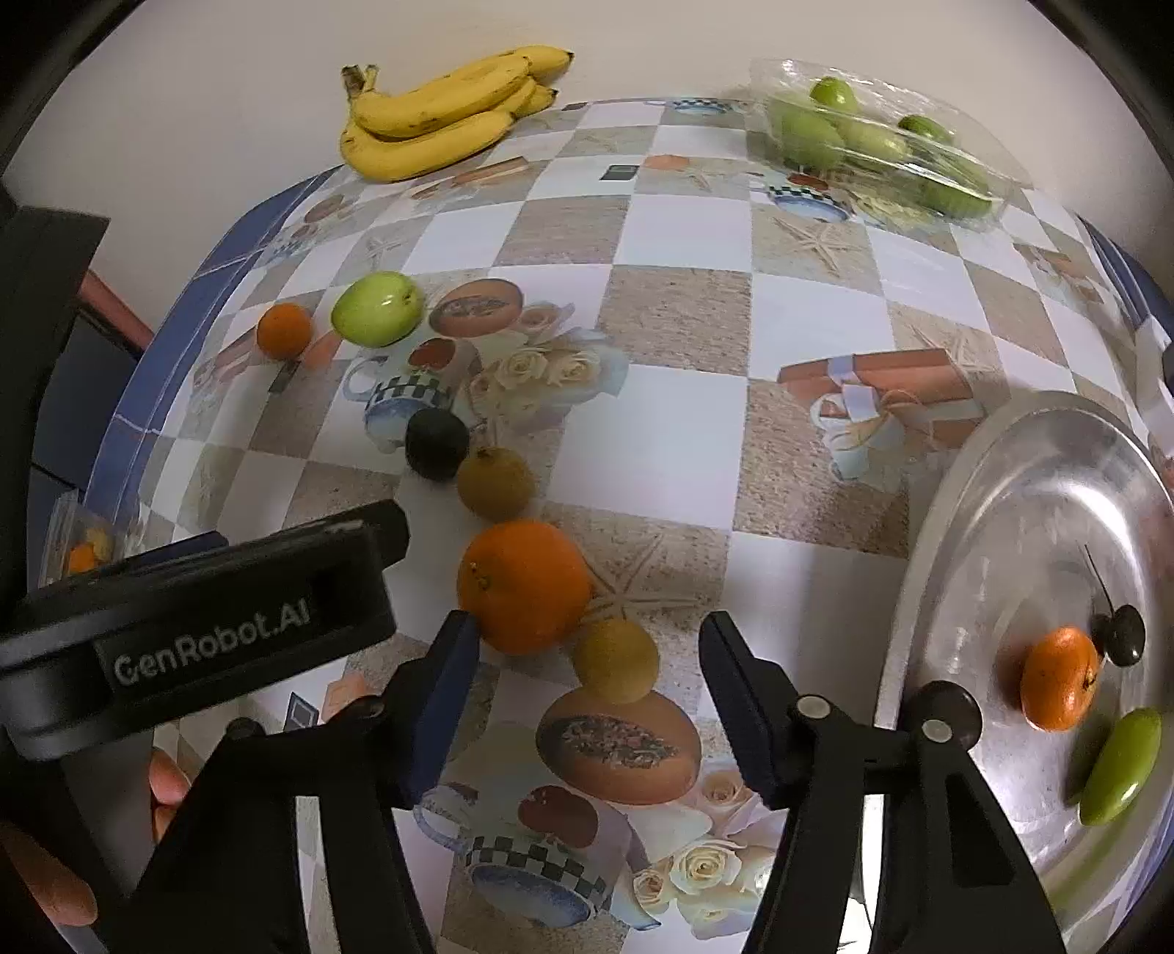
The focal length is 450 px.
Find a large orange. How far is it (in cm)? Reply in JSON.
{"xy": [525, 585], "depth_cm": 12.4}
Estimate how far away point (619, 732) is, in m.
0.132
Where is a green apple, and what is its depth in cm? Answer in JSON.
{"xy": [377, 309], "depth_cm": 18.7}
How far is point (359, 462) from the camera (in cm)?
19.1
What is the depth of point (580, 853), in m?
0.117
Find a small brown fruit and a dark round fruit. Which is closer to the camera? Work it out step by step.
Small brown fruit: pixel (615, 659), depth: about 12.0 cm
Dark round fruit: pixel (437, 442), depth: about 16.1 cm
Compare the depths: 12.0 < 16.1
Closer: small brown fruit
